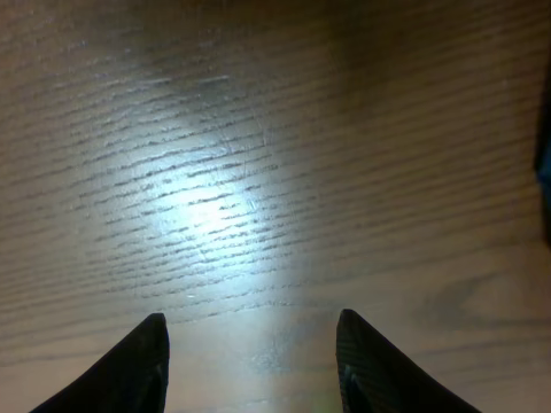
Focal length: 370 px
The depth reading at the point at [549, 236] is 17.3 cm.
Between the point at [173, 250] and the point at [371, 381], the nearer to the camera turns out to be the point at [371, 381].
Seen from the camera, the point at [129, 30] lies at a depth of 11.0 cm.
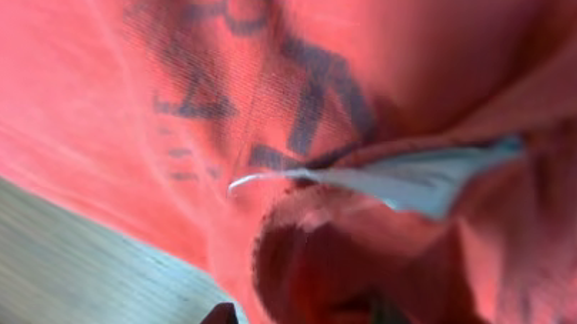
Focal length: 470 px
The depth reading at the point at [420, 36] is 13.8 cm.
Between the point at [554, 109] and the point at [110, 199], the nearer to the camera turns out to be the point at [554, 109].
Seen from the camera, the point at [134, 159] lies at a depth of 18.6 cm.
